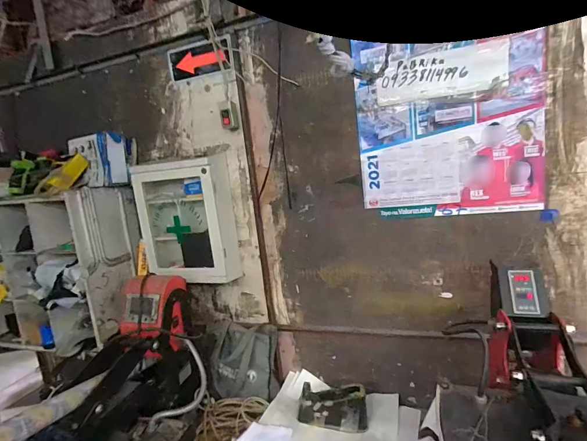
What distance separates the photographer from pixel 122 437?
2.622 feet

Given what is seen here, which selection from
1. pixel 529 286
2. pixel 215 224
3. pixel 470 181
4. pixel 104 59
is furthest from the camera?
pixel 104 59

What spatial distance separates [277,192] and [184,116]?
1.342ft

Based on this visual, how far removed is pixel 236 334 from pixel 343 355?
1.215 ft

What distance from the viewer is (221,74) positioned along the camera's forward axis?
102.7 centimetres

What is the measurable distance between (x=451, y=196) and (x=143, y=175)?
36.79 inches

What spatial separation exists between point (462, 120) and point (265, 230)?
668 mm

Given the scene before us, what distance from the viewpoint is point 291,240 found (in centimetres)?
108.3

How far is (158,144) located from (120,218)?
0.970ft

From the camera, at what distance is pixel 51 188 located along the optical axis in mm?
1020

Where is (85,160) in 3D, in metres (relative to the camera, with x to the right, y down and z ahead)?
(-0.722, -0.209, 1.134)

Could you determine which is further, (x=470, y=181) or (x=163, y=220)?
(x=163, y=220)

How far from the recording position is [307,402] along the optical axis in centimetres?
97.7

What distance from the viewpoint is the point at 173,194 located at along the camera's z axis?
1.08 metres

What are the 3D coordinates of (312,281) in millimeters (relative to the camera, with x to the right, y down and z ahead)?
(63, 203, 1083)

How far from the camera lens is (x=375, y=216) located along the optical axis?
0.98 meters

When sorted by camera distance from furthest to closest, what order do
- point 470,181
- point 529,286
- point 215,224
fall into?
1. point 215,224
2. point 470,181
3. point 529,286

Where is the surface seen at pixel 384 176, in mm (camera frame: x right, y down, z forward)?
(266, -128, 955)

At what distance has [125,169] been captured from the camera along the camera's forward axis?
1.15 meters

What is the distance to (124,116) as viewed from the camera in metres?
1.16

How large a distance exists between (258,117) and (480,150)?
0.65 meters

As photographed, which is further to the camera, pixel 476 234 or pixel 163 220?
pixel 163 220

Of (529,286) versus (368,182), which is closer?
(529,286)
